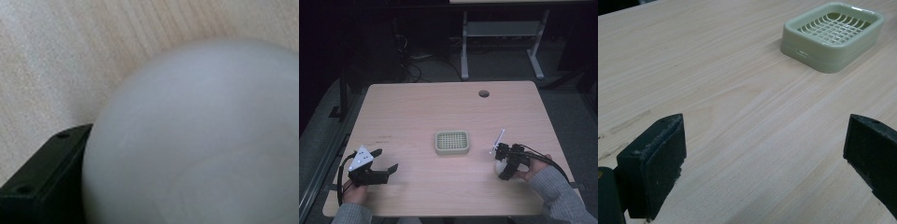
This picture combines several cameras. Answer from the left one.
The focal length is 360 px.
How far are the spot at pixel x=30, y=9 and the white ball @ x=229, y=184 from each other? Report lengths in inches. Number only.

3.0

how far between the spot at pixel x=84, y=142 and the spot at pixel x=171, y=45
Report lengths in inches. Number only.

1.5

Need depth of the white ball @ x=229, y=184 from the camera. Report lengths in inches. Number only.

2.5

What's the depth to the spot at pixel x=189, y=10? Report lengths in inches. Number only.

4.0

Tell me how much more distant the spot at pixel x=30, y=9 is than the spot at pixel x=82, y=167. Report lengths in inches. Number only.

1.1

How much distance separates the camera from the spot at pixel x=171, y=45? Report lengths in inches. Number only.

4.1

